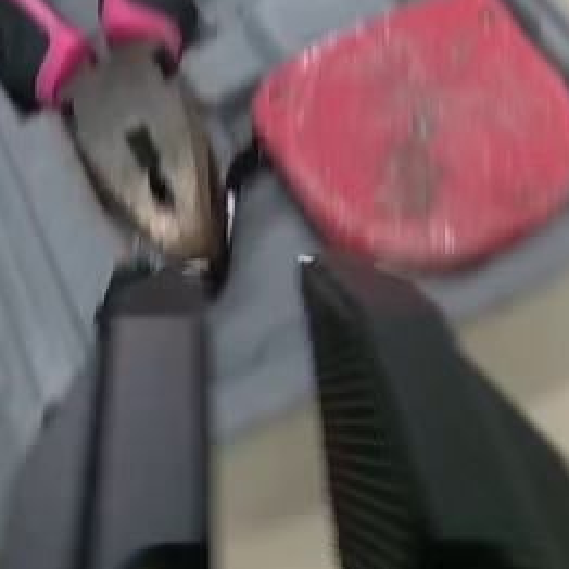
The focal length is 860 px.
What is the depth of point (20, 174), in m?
0.20
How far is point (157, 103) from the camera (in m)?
0.19
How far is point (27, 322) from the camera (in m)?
0.18
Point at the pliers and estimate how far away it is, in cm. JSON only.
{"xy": [133, 120], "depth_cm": 19.2}
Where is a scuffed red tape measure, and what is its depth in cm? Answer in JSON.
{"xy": [422, 135], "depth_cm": 17.6}
